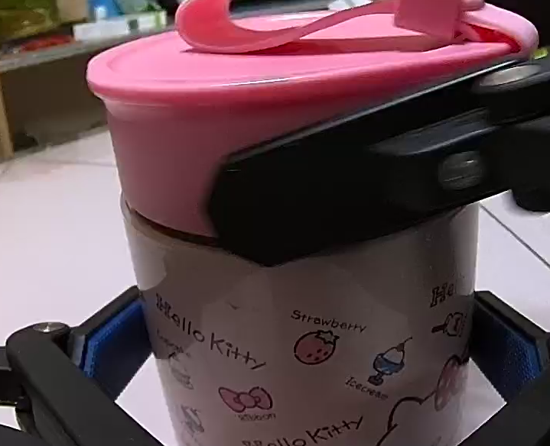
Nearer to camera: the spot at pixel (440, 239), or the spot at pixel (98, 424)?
the spot at pixel (98, 424)
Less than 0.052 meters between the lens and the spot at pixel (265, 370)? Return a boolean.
false
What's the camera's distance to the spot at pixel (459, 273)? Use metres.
0.105 meters
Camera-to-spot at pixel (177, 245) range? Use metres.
0.095 meters
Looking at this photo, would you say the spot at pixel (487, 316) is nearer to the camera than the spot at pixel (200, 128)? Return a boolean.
false
